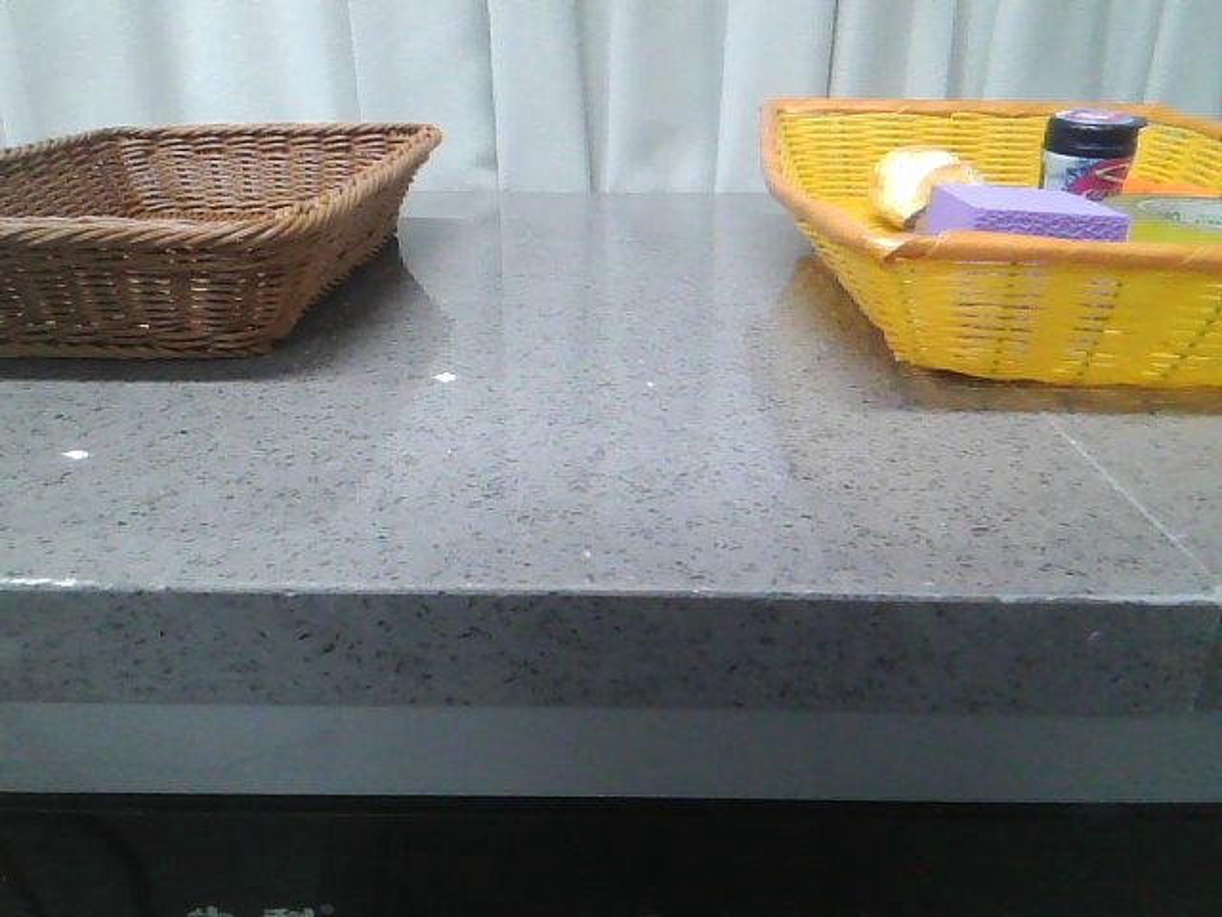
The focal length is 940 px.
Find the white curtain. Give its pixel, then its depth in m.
(520, 96), 0.798 m
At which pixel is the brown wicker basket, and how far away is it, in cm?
(333, 193), 66.9 cm
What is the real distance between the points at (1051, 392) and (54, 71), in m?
0.837
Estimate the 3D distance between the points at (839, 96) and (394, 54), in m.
0.378
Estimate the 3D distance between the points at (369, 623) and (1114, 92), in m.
0.855
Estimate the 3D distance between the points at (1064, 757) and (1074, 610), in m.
0.073
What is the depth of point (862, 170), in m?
0.671
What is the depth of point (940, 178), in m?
0.574
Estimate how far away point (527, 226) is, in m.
0.844
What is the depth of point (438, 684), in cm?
26.2
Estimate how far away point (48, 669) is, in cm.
26.3
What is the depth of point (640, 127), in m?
0.809
